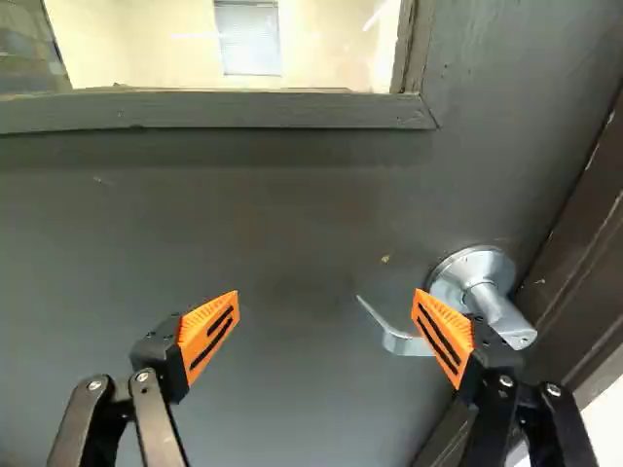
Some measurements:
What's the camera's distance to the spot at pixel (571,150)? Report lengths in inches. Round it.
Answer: Somewhere near 7 in.
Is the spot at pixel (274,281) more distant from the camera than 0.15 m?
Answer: Yes.
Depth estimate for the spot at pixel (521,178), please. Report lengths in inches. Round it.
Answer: 7 in from the camera.
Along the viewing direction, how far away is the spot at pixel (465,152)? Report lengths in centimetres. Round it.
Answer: Around 18 cm.
